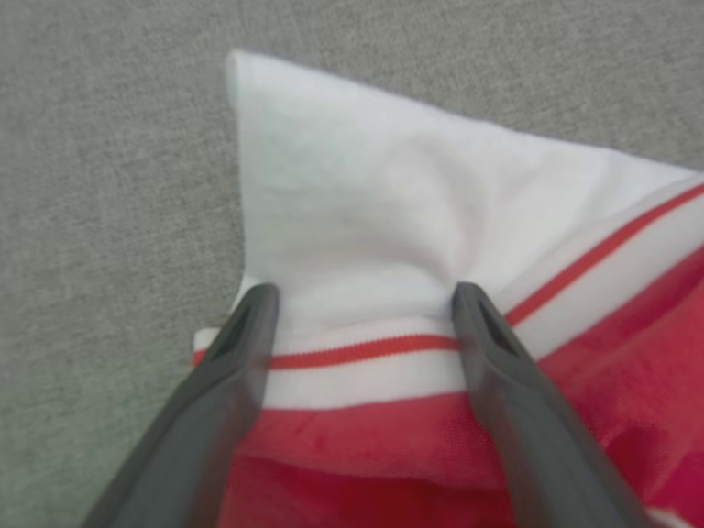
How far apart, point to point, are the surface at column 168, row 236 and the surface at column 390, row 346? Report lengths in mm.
Straight line: 57 millimeters.
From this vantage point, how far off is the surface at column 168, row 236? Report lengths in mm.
It's 107 millimeters away.
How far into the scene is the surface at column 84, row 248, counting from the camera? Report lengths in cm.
Approximately 10.8 centimeters.
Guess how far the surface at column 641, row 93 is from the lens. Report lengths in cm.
It's about 10.3 centimeters away.
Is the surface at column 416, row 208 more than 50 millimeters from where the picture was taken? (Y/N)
Y
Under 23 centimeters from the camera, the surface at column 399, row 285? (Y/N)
Y
